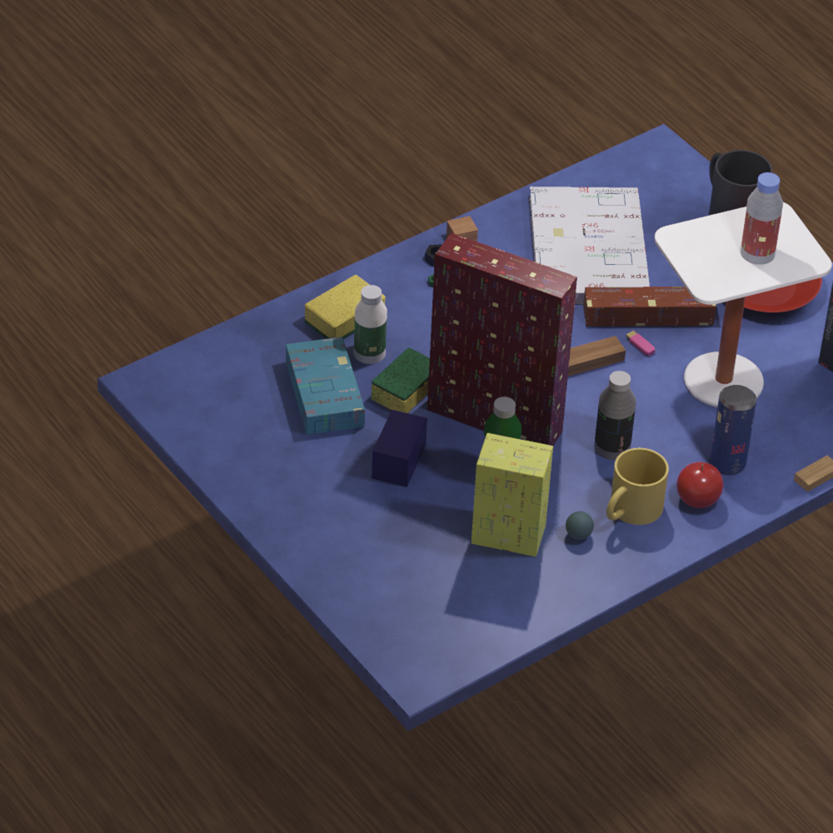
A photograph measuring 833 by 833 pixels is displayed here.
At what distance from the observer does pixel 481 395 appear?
4.162 m

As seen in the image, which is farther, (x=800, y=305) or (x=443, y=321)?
(x=800, y=305)

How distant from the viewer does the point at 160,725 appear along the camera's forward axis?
460.5 centimetres

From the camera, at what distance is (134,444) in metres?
5.053

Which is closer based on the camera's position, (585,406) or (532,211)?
(585,406)

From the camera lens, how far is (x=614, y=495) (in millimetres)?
4031

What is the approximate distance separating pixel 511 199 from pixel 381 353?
430 millimetres

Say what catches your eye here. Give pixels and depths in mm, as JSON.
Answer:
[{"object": "book", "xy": [590, 235], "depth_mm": 4492}]

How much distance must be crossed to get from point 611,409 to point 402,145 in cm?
167.2

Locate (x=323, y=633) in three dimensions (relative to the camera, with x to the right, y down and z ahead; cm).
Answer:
(-12.6, 29.5, 394.3)

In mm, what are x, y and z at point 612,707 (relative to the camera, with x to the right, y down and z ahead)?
(316, 469, 4662)

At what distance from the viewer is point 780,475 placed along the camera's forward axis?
4164 mm

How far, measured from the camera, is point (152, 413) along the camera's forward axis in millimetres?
4212

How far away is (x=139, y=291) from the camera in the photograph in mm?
5338

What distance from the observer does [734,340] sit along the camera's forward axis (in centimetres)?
422.4

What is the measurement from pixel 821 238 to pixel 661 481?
159.0cm

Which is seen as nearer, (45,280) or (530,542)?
(530,542)

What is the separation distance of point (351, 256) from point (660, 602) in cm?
100.7
